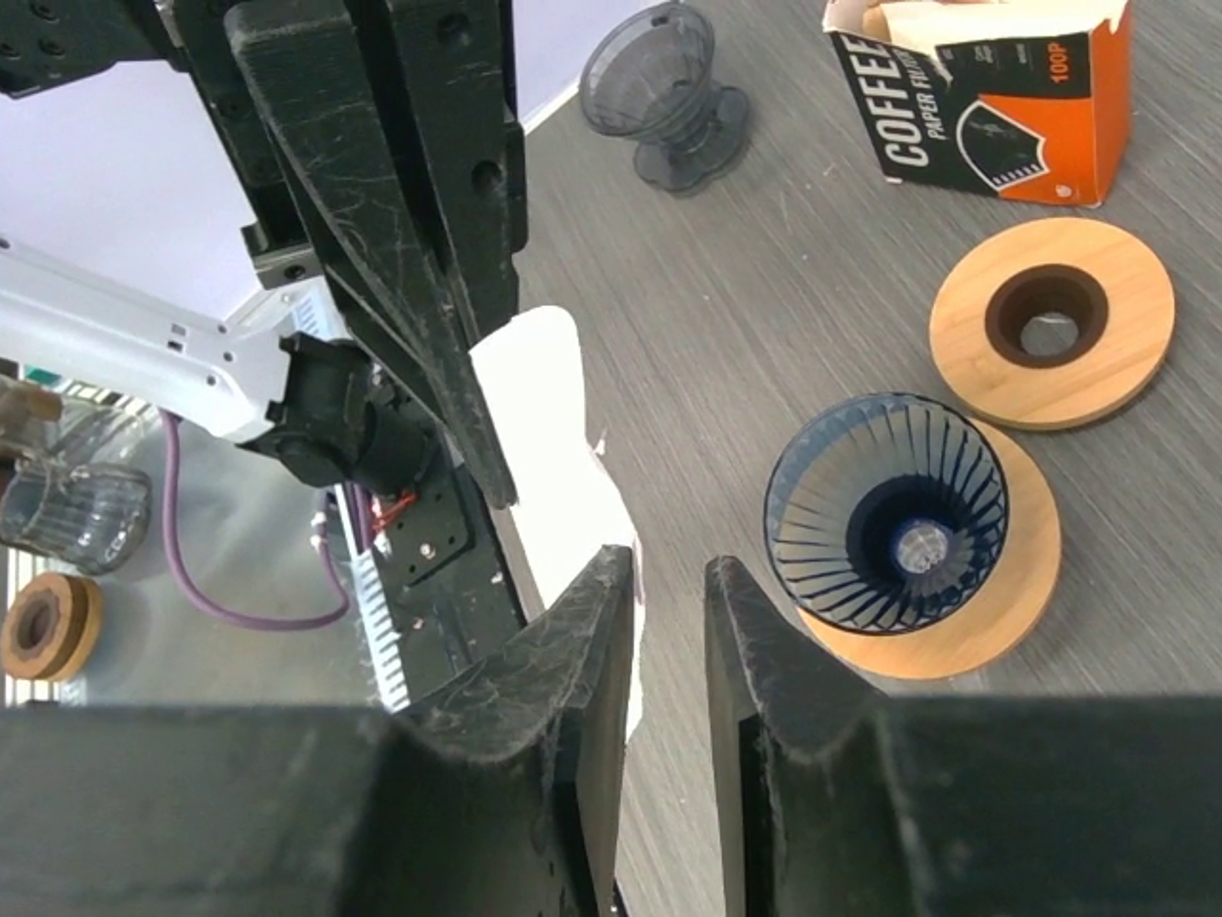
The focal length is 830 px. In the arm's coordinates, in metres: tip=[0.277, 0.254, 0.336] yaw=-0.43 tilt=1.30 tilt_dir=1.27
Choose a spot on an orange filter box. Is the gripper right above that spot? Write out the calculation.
Orange filter box: pixel (988, 81)
Spot straight below the gripper: (948, 727)
Offset right in the picture ≈ 0.075 m
Offset up in the picture ≈ 0.291 m
Picture right, in the arm's axes = (cos(yaw), sin(yaw)) = (cos(-0.43), sin(-0.43)) = (0.909, -0.417)
Picture up, in the arm's axes = (-sin(yaw), cos(yaw)) = (0.417, 0.909)
Move = offset right × picture right + offset up × picture up = 0.075 × (0.909, -0.417) + 0.291 × (0.417, 0.909) = (0.190, 0.233) m
Goal = tip + move = (0.277, 0.254) + (0.190, 0.233) = (0.467, 0.487) m
Distance to move = √(0.190² + 0.233²) = 0.301 m
Lined up (within 0.02 m)? 0.301 ≥ 0.02, so no
